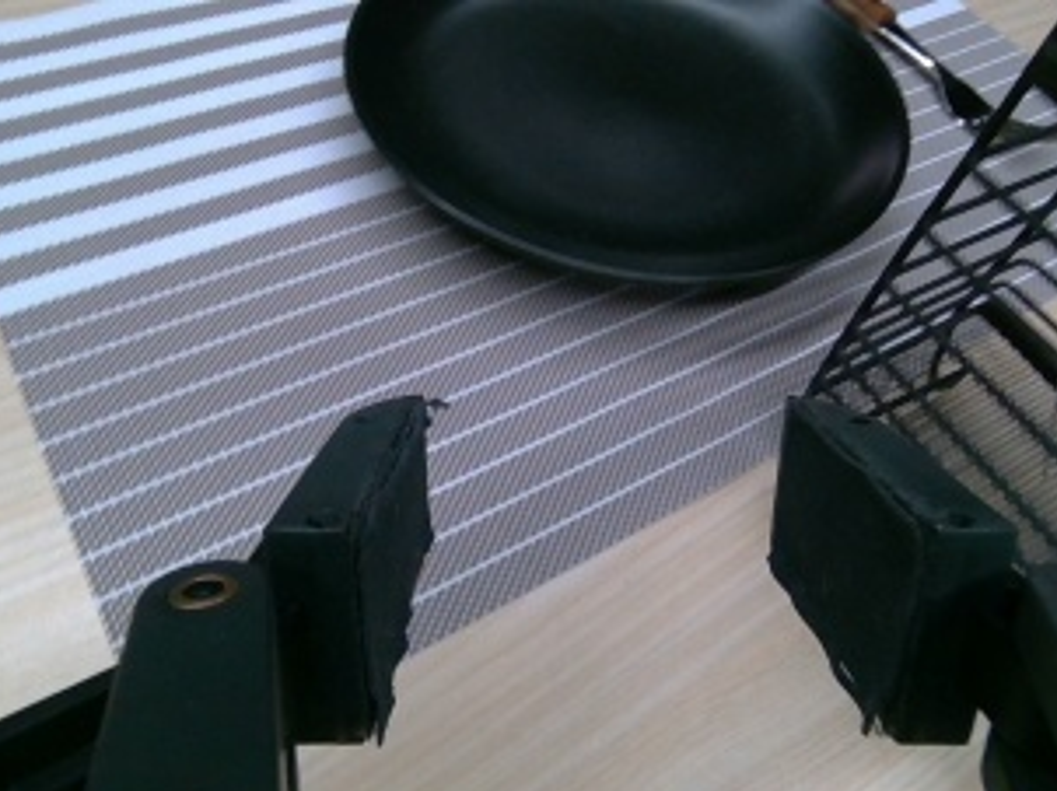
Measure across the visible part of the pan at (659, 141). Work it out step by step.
Real span: about 19.2 cm
Edge pixels: (372, 143), (908, 143)
Span in pixels = 908 - 372 = 536 px
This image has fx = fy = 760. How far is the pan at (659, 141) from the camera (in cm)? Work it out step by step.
Distance = focal length * real span / span in pixels = 760 * 19.2 / 536 = 27.2 cm
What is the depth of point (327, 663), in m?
0.076
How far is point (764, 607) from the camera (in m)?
0.207
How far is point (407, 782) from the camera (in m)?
0.176
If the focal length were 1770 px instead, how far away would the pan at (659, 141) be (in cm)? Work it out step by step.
Distance = focal length * real span / span in pixels = 1770 * 19.2 / 536 = 63.4 cm
